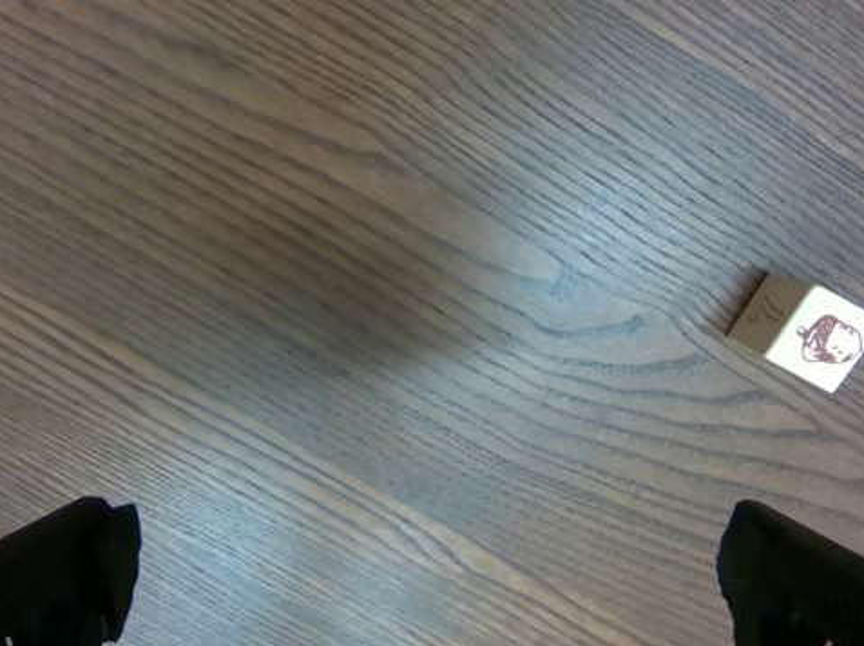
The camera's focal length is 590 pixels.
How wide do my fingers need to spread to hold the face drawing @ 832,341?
2.0 centimeters
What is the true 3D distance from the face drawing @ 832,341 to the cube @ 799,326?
1.3 centimeters
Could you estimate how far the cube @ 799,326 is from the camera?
20.6 centimeters
